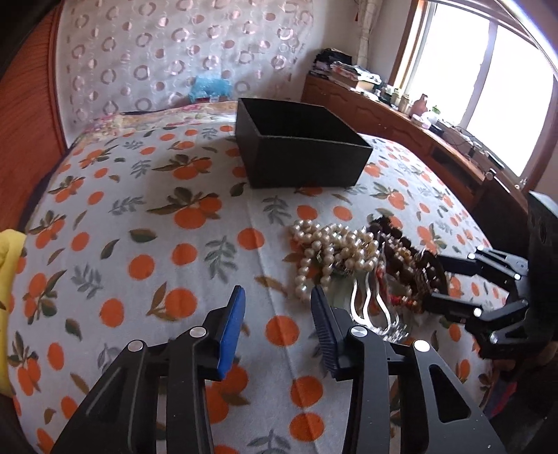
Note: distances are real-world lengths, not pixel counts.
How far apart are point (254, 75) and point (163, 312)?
2.134 m

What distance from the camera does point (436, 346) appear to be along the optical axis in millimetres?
130

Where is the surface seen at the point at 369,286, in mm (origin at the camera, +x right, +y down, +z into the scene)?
(68, 37, 149)

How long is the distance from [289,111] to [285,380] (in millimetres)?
299

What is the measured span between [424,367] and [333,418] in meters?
0.078

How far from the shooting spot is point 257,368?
4.24 inches

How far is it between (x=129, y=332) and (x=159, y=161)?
189mm

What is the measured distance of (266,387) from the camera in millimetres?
101

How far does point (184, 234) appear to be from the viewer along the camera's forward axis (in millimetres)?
156

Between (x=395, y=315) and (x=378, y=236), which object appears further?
(x=378, y=236)

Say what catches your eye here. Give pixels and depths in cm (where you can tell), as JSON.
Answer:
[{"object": "open black box", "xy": [300, 154], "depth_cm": 18.4}, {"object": "silver hair comb", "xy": [370, 307], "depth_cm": 14.6}, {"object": "blanket", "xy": [157, 244], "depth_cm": 14.5}, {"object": "pearl necklace", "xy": [328, 248]}, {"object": "cluttered wooden cabinet", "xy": [419, 129], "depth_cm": 100.3}]

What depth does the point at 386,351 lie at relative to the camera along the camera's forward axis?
0.066 m

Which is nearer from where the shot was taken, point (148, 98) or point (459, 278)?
point (459, 278)

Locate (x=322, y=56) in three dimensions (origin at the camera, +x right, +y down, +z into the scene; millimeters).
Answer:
(436, -1785, 1520)

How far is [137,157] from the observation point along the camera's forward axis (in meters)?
0.210

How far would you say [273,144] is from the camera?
16.8 cm

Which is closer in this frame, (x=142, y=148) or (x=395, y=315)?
(x=395, y=315)

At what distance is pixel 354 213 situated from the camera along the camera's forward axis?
0.212 m
